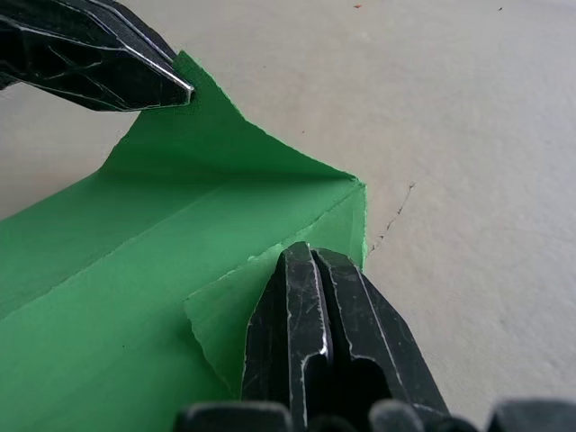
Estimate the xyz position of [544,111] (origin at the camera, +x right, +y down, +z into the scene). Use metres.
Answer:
(0.094, -0.038, 0.127)

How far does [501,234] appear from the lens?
4.12 inches

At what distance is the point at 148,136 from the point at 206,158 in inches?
0.82

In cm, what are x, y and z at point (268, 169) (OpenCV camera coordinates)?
(-0.7, -1.6, 12.3)

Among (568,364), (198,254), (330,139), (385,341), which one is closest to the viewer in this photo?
(385,341)

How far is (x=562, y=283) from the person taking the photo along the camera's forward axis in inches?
3.70

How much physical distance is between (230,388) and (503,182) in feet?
0.342

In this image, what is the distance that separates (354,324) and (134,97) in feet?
0.281

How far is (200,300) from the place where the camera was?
4.08 inches

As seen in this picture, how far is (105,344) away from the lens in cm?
10.0

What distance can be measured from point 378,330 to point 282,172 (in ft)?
0.239

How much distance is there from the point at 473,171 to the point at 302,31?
11.1 centimetres

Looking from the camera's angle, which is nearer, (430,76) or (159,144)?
(159,144)

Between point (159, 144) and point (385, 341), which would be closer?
point (385, 341)

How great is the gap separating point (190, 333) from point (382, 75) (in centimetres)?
12.8

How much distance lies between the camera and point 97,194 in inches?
5.36

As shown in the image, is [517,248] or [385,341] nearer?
[385,341]

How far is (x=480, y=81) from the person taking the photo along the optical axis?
0.460 feet

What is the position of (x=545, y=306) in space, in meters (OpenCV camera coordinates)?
(0.068, 0.024, 0.092)

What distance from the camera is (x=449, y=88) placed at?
0.463 ft

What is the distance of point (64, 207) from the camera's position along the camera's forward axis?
13.5cm

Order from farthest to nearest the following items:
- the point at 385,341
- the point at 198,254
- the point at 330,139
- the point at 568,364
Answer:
the point at 330,139
the point at 198,254
the point at 568,364
the point at 385,341

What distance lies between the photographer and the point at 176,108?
0.355ft
